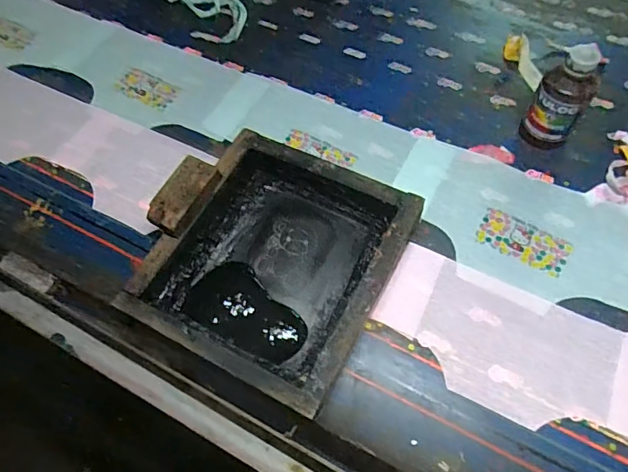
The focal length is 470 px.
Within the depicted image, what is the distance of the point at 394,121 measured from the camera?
0.651m

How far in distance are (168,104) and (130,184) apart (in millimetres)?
145

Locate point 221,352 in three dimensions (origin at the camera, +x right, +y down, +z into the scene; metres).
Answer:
(-0.094, 0.118, 0.481)

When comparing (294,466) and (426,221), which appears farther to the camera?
(426,221)

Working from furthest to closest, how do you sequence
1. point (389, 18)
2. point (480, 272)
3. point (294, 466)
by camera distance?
1. point (389, 18)
2. point (480, 272)
3. point (294, 466)

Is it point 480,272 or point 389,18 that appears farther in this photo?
point 389,18

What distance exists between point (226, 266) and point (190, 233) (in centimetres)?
5.8

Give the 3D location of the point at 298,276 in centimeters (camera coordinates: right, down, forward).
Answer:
(-1.8, 4.7, 55.1)

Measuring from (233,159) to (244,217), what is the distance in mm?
71

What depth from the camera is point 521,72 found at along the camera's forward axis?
2.235 feet

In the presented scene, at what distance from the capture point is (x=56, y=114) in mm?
698

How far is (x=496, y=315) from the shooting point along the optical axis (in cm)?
51.3

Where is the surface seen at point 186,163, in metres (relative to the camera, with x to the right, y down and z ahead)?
(-0.148, -0.085, 0.551)

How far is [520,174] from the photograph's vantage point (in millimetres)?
595

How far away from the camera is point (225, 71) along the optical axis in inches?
27.85

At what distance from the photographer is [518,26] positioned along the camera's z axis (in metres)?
0.728

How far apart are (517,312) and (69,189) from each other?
582 mm

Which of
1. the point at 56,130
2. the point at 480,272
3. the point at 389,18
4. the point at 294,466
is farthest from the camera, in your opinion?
the point at 389,18

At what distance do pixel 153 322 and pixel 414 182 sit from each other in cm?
34.8

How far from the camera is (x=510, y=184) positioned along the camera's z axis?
0.589 metres

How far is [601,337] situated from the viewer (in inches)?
19.41

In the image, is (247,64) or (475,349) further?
(247,64)

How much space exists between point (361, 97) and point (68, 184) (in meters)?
0.421
